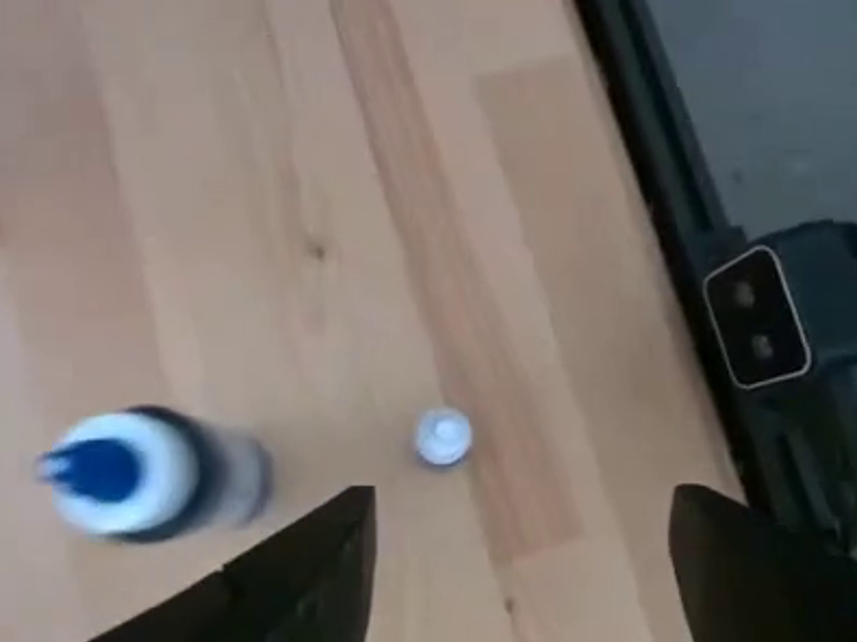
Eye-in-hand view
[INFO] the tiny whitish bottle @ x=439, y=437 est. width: 0.7 inches
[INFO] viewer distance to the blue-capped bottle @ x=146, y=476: 5.9 inches
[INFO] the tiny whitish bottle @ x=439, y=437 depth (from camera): 8.5 inches
